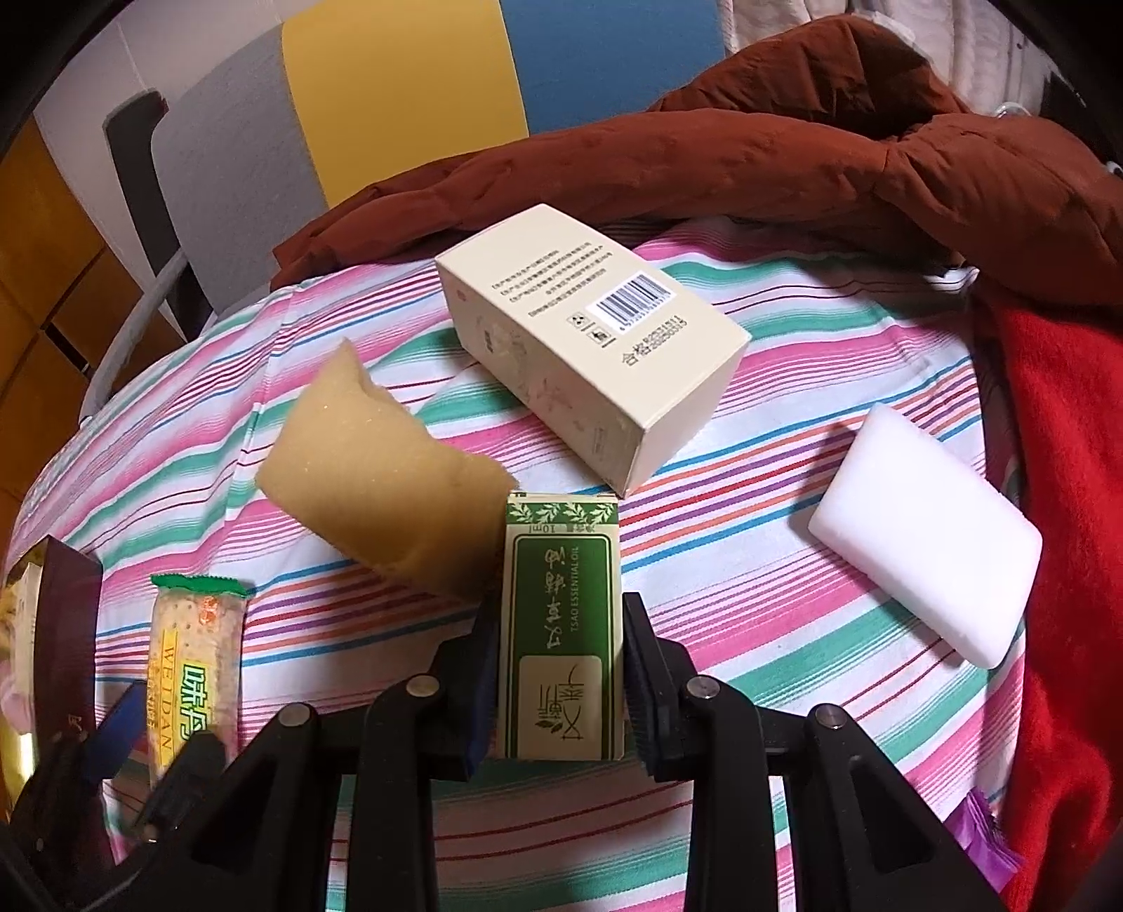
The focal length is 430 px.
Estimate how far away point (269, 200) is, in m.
0.525
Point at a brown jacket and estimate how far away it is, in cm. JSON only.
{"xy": [772, 168], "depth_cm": 13.4}
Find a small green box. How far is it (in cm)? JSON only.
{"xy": [561, 631], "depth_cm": 10.0}
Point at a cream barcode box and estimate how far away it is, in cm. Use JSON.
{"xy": [589, 337], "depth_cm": 11.4}
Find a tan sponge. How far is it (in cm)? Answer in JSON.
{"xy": [394, 478], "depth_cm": 10.3}
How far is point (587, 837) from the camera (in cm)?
9.6
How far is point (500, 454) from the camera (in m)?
0.160
